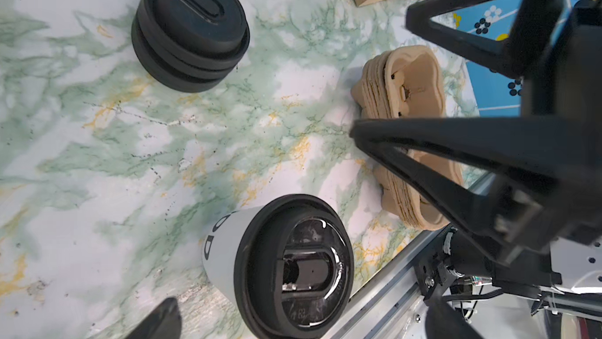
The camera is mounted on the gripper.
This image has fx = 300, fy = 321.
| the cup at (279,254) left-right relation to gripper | Left. |
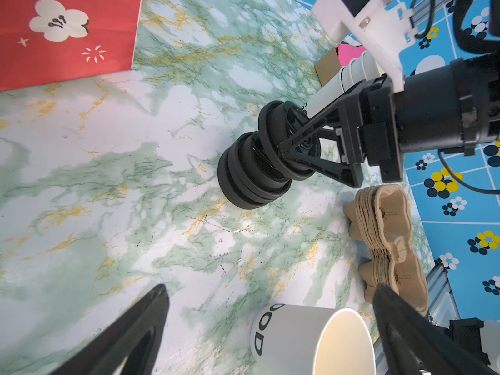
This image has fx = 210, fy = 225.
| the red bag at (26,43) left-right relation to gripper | Left. |
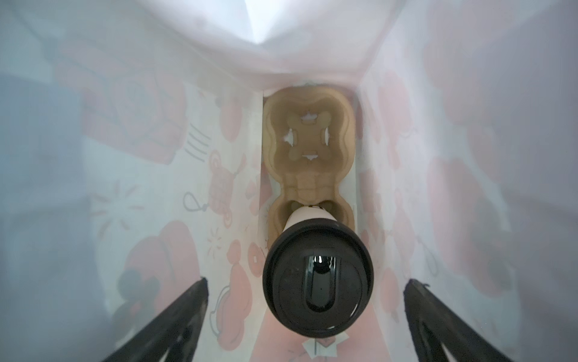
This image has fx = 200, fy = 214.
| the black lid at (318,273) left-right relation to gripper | Right. |
